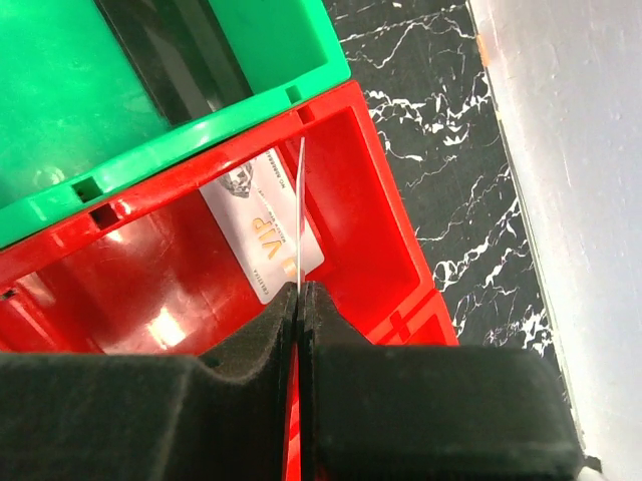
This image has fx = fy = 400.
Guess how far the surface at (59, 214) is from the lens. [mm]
Around 123 millimeters.
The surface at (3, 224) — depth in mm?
Around 117 millimeters.
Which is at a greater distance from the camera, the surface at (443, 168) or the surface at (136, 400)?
The surface at (443, 168).
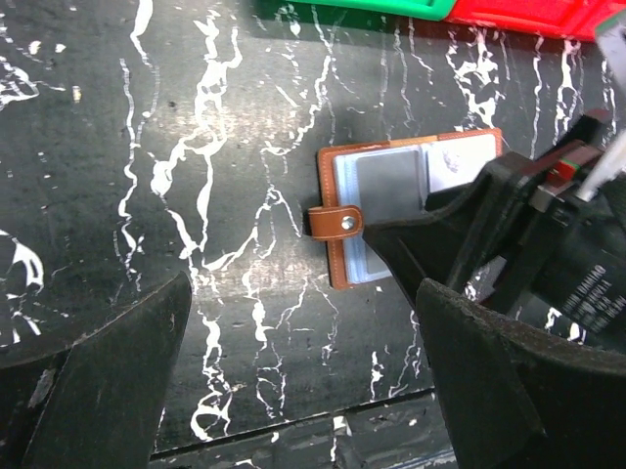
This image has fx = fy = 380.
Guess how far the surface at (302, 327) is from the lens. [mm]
Around 284 millimeters.
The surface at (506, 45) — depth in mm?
Around 315 millimeters.
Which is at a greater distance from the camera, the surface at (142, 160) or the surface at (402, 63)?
The surface at (402, 63).
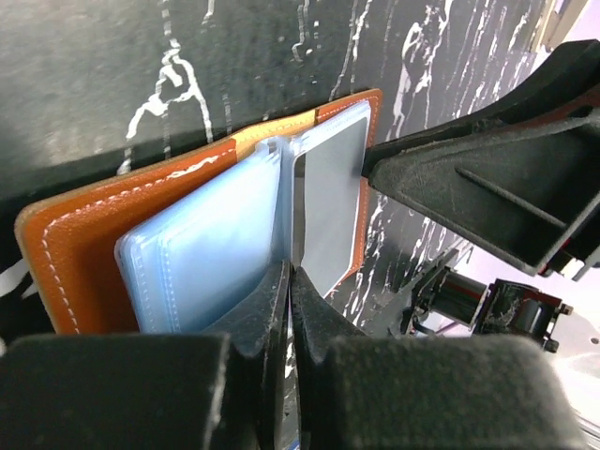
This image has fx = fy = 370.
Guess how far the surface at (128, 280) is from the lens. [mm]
Around 78 millimeters.
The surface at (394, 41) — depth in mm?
Around 175 millimeters.
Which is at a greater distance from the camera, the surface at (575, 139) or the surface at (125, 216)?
The surface at (575, 139).
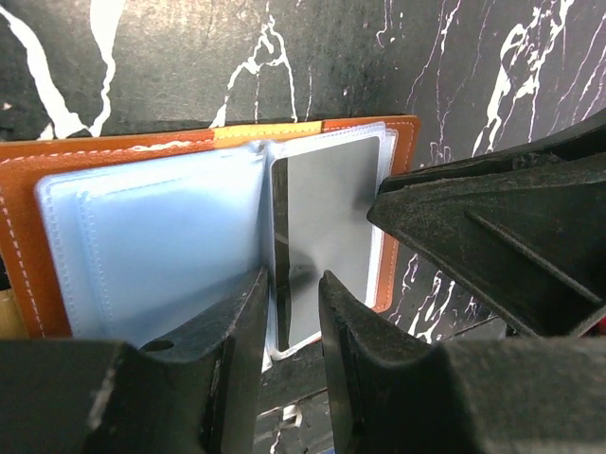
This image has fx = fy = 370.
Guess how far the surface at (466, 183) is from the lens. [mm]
Around 130 millimeters.
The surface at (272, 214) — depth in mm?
Around 134 millimeters.
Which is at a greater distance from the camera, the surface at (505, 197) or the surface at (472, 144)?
The surface at (472, 144).
